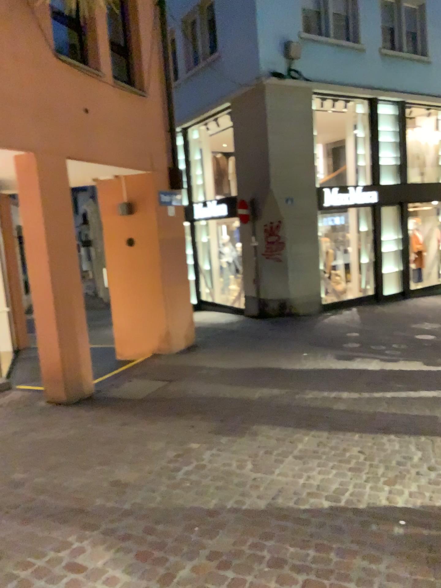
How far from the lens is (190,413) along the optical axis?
4.65 m

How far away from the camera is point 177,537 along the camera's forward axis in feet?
8.55

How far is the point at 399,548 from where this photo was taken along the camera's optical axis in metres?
2.43

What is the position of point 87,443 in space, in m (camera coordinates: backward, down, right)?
(-3.96, 1.26, -1.07)

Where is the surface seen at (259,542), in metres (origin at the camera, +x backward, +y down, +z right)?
(-2.54, 1.32, 0.21)

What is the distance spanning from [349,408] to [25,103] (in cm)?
421

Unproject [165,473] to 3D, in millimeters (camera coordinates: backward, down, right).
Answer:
(-3367, 1274, -371)

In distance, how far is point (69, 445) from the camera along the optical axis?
12.9 feet

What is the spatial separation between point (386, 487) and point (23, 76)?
15.3 ft

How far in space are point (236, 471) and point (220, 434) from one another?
0.72 meters

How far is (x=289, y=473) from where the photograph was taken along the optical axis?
3.32 meters

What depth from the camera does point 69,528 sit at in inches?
107

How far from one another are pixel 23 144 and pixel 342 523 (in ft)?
13.7

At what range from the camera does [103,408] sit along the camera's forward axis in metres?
4.85

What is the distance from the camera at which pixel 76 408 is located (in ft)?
15.9

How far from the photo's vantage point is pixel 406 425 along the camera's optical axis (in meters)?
4.08
